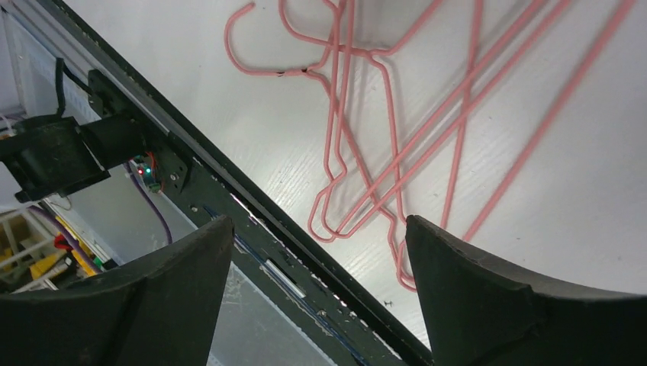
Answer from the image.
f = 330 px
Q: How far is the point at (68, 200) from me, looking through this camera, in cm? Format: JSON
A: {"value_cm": 75.3}
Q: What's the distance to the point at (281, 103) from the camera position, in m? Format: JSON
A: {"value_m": 0.316}
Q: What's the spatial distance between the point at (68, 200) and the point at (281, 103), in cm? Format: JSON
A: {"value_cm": 70.8}
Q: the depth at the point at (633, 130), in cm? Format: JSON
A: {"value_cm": 19.3}
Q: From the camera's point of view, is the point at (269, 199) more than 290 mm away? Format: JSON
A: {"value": true}
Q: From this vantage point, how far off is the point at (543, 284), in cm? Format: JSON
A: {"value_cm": 7.3}
